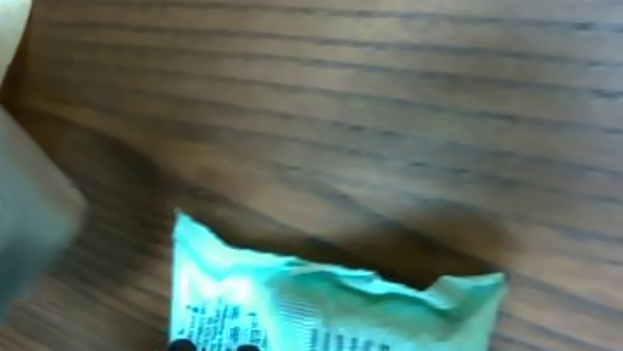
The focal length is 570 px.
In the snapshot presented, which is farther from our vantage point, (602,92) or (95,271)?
(95,271)

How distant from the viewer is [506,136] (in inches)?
5.42

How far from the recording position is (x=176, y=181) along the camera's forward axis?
163 millimetres

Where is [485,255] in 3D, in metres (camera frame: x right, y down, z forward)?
(0.040, 0.019, 0.141)

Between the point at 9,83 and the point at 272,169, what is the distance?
0.098 m

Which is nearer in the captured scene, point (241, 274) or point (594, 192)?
point (594, 192)

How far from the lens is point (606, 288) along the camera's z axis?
13.5 cm

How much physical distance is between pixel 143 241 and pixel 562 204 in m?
0.112

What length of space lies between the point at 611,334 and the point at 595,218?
0.026m

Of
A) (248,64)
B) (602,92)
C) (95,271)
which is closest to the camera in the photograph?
(602,92)

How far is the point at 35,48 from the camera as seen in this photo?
17.4 cm

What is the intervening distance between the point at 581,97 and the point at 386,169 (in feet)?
0.148

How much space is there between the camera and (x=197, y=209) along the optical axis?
0.162 meters

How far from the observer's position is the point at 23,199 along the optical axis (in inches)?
3.88

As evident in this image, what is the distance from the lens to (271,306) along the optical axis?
156 millimetres

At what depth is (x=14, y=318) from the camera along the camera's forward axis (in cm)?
18.5

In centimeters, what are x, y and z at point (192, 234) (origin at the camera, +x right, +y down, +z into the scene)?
(-3.2, 1.6, 15.1)

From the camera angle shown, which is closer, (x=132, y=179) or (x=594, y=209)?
(x=594, y=209)

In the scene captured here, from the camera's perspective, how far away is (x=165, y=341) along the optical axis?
0.169m

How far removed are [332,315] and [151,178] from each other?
65 millimetres

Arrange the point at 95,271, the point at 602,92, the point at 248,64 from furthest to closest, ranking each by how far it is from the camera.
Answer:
1. the point at 95,271
2. the point at 248,64
3. the point at 602,92

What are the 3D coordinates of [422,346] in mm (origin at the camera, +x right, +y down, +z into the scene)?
(26, 42, 144)

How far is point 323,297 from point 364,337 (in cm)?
1.4
